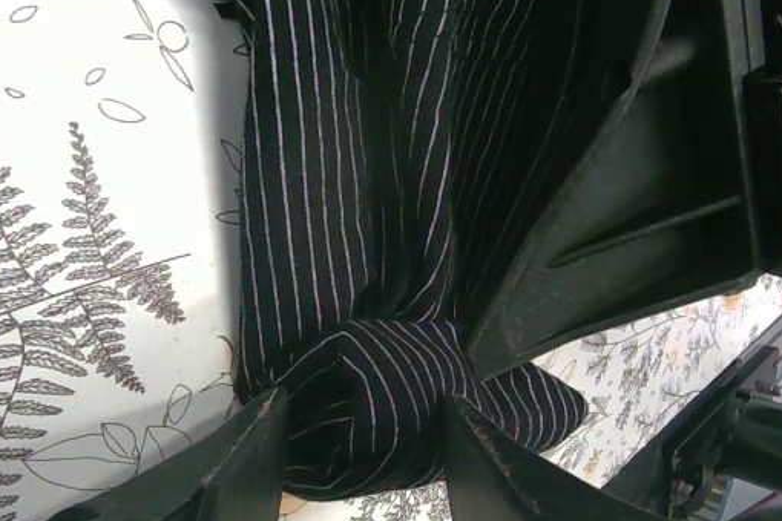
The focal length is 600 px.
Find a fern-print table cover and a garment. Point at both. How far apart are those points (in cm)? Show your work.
Fern-print table cover: pixel (68, 92), depth: about 12.1 cm
Garment: pixel (388, 129), depth: about 16.1 cm
Gap in the image plane: about 6.6 cm
Depth gap = 16.1 - 12.1 = 4.0 cm
Total distance = sqrt(gap in the image plane^2 + depth gap^2) = sqrt(6.6^2 + 4.0^2) = 7.7 cm
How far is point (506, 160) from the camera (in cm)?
18.5
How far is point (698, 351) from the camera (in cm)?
38.9
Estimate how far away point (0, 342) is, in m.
0.121
